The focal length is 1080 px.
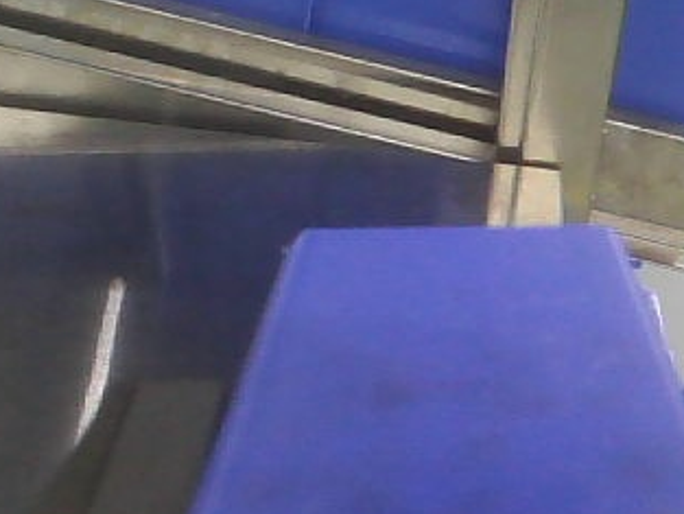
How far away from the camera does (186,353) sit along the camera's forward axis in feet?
1.616

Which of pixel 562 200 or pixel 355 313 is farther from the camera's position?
pixel 562 200

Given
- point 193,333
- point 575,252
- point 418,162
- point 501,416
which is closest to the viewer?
point 501,416

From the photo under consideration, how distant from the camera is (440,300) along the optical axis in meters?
0.108

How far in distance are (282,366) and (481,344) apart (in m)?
0.018

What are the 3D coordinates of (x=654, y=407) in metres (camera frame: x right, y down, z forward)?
(0.026, 0.013, 0.091)

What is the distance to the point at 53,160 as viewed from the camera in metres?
0.639

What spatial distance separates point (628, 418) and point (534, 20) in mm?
551

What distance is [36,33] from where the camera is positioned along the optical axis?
70.8 centimetres

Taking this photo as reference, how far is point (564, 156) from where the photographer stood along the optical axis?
651 millimetres

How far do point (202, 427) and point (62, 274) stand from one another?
45.4 centimetres

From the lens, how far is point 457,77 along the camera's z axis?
27.21 inches

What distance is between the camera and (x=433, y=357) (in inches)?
3.94

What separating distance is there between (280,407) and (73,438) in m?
0.366

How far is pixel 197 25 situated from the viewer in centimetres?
69.1

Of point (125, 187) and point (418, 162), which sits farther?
point (418, 162)

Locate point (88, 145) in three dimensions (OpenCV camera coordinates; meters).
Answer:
(-0.148, -0.066, 0.656)

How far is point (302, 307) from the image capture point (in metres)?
0.110

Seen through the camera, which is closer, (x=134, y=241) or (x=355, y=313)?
(x=355, y=313)

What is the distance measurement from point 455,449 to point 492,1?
2.057 feet

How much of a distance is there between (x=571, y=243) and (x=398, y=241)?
0.063 feet

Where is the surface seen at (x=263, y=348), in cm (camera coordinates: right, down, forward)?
(-0.7, 0.9, 10.6)

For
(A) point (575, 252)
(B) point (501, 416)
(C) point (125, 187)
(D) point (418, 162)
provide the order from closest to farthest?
(B) point (501, 416) → (A) point (575, 252) → (C) point (125, 187) → (D) point (418, 162)
